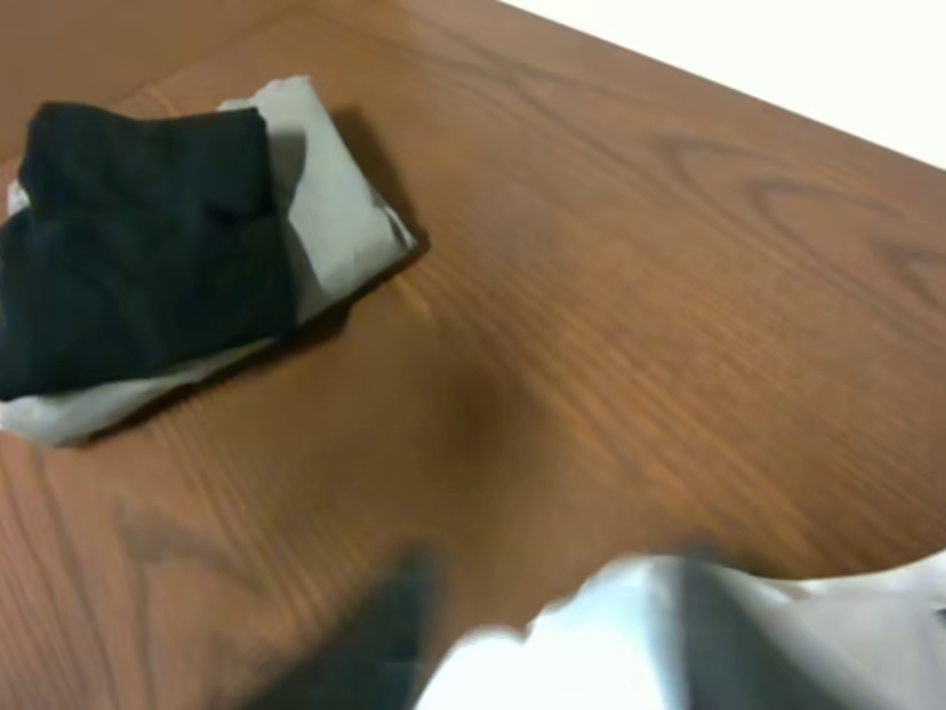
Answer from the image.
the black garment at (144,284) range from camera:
37.4 cm.
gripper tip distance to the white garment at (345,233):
40.0 cm.
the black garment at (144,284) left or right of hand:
Left.
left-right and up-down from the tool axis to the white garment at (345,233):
14.7 cm to the left, 3.9 cm down.
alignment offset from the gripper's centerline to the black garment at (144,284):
24.2 cm to the left, 4.8 cm down.
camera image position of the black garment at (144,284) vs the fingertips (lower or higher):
Higher.
